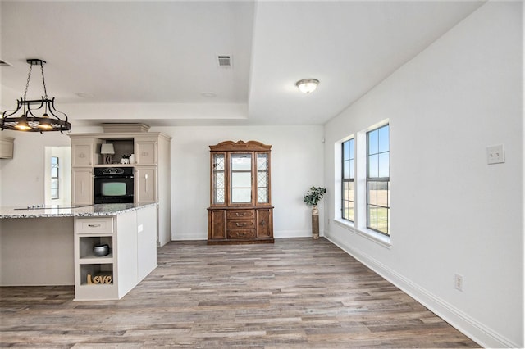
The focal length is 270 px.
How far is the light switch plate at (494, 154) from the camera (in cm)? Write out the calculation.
Endpoints: (495, 145), (495, 164)
True span ≈ 12.6 cm
Span in pixels = 164 - 145 = 19 px
Distance = focal length * true span / span in pixels = 270 * 12.6 / 19 = 179.1 cm
